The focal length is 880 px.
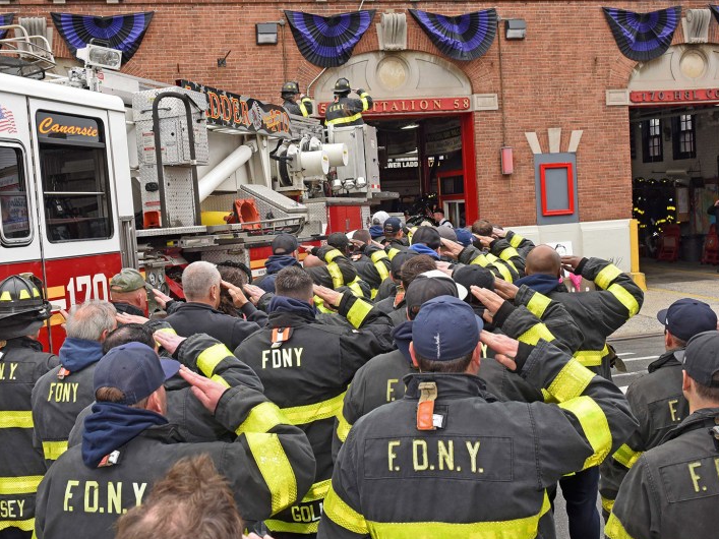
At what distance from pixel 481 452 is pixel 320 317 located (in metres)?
2.50

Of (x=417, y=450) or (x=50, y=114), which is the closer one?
(x=417, y=450)

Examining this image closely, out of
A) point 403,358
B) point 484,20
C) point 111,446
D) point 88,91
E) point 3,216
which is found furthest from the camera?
point 484,20

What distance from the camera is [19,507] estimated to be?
14.0 feet

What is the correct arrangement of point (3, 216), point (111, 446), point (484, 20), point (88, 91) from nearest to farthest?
point (111, 446) → point (3, 216) → point (88, 91) → point (484, 20)

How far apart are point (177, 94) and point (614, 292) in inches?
166

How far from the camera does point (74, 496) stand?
2795 millimetres

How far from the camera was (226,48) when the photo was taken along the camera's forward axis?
16673mm

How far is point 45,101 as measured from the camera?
19.7 feet

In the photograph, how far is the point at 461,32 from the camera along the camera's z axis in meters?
17.8

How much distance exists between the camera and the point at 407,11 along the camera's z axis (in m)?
17.7

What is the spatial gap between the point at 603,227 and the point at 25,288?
52.6 feet

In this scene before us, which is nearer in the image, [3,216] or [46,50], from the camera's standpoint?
[3,216]

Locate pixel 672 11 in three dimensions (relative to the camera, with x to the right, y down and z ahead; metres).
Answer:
(6.63, -5.47, 18.82)

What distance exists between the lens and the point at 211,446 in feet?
9.55

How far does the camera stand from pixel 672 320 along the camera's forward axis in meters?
4.28

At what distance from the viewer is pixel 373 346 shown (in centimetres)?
465

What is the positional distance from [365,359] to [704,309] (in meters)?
1.67

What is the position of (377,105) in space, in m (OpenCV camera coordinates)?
(0.37, -3.34, 17.84)

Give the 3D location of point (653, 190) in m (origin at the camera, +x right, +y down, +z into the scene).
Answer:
(8.74, -2.36, 26.58)

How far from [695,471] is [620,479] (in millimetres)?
1334

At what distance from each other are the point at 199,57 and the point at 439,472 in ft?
48.6

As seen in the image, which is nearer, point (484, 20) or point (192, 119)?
point (192, 119)
